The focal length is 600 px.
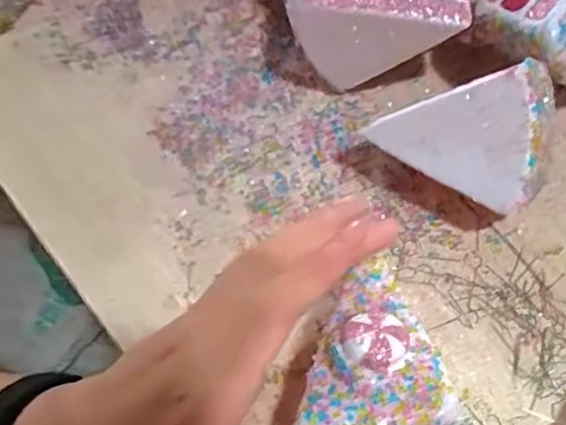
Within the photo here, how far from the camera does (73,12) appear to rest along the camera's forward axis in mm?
417

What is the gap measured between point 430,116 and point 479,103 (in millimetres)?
23

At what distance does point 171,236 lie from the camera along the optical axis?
13.16 inches

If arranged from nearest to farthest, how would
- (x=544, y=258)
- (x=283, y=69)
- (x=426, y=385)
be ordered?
(x=426, y=385), (x=544, y=258), (x=283, y=69)

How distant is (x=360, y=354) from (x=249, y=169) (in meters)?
0.15

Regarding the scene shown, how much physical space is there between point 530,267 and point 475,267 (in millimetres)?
28

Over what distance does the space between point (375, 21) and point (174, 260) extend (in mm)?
155

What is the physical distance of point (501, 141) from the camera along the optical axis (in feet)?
0.83

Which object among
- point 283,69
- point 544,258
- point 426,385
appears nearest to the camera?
point 426,385

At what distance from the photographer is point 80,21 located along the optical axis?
0.41 metres

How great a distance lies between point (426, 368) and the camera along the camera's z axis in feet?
0.72

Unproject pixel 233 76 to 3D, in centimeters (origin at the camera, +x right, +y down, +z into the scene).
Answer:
(-2.3, -7.5, 37.3)

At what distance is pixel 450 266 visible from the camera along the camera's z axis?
0.29 metres

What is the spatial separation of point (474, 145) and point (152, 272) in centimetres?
17.3

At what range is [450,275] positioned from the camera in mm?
289

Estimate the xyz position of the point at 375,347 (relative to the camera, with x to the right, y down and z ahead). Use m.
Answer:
(0.034, 0.050, 0.215)

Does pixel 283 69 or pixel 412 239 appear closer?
pixel 412 239

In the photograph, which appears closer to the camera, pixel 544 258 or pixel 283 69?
pixel 544 258

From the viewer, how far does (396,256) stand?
0.979 feet

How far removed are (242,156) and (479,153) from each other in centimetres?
13.6

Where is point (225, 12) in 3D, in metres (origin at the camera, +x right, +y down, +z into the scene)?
(-0.028, -0.115, 0.395)

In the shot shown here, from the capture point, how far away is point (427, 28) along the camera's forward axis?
30.0 cm

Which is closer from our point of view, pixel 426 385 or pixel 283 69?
pixel 426 385
